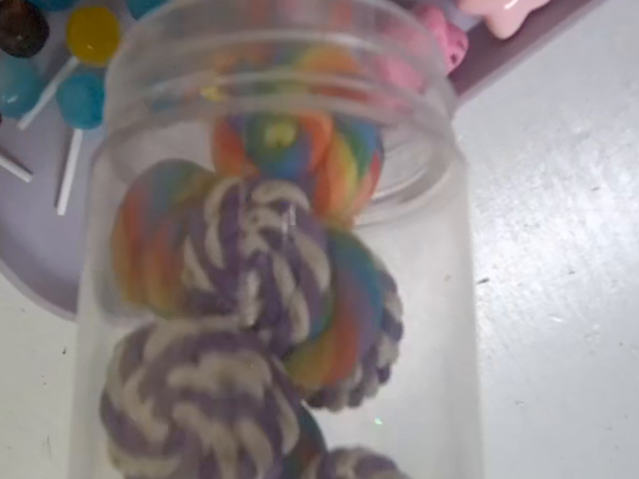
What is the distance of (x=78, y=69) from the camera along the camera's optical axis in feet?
0.556

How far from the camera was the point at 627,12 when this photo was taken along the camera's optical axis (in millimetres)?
179

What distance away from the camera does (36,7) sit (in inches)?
6.28

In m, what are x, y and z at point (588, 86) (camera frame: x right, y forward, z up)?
(0.073, 0.186, 0.039)

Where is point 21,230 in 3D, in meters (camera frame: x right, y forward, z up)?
(-0.091, 0.189, 0.002)

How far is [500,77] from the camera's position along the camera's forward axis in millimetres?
184

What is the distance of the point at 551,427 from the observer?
23.2 centimetres

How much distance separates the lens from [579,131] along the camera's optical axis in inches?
7.51

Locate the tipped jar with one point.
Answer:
(276, 324)

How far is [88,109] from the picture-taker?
0.559 ft

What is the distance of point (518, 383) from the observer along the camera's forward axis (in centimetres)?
22.4
